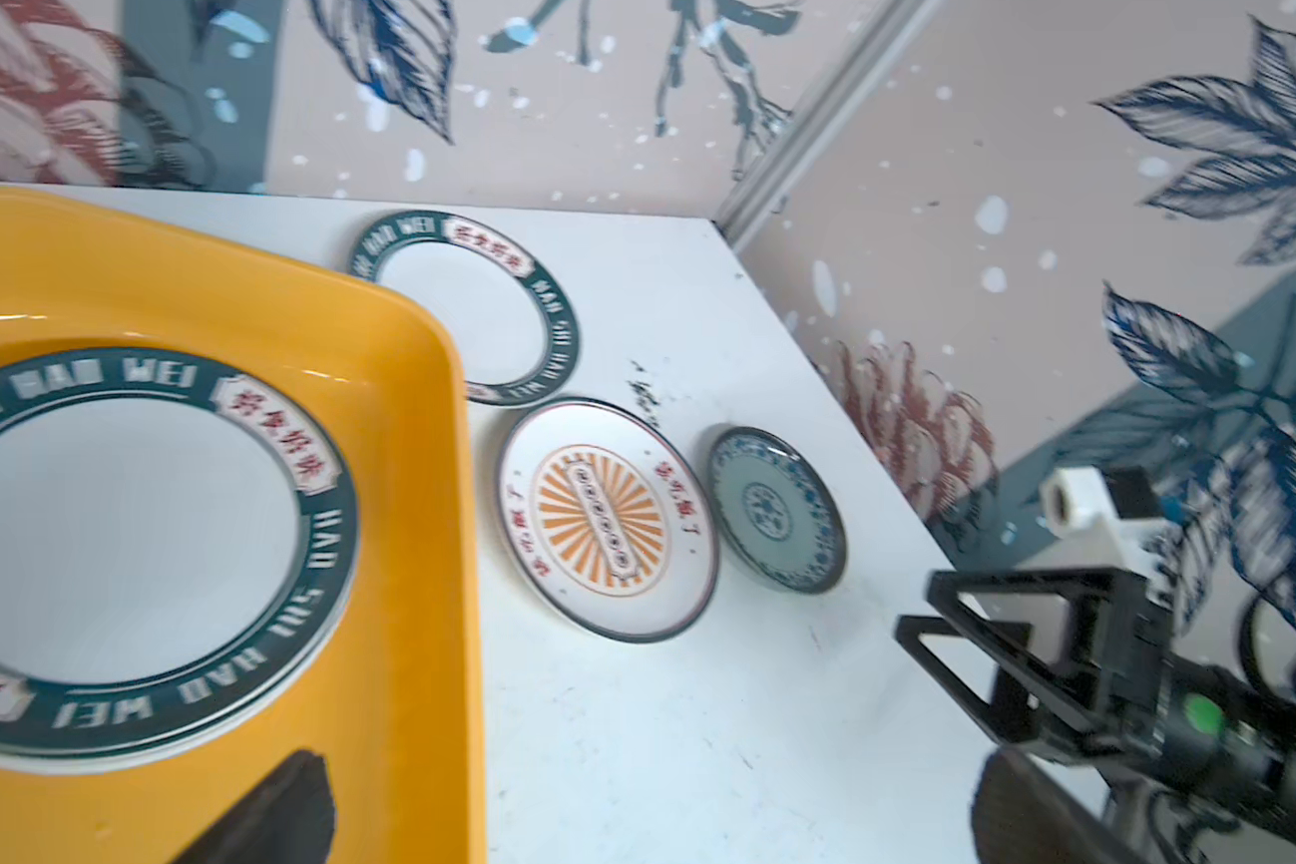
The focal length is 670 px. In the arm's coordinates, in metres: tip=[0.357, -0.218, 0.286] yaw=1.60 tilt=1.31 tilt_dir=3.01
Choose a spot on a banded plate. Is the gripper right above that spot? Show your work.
Banded plate: pixel (92, 536)
Spot straight below the gripper: below the image
Error right in the image ≈ -0.130 m
Error up in the image ≈ 0.140 m
Image right, in the arm's axes = (cos(yaw), sin(yaw)) = (cos(1.60), sin(1.60)) = (-0.029, 1.000)
Image up, in the arm's axes = (-sin(yaw), cos(yaw)) = (-1.000, -0.029)
Move = error right × image right + error up × image up = -0.130 × (-0.029, 1.000) + 0.140 × (-1.000, -0.029) = (-0.136, -0.134) m
New position = tip + move = (0.357, -0.218) + (-0.136, -0.134) = (0.221, -0.352) m
Distance to move = √((-0.136)² + (-0.134)²) = 0.191 m
Lined up (within 0.02 m)? 0.191 ≥ 0.02, so no
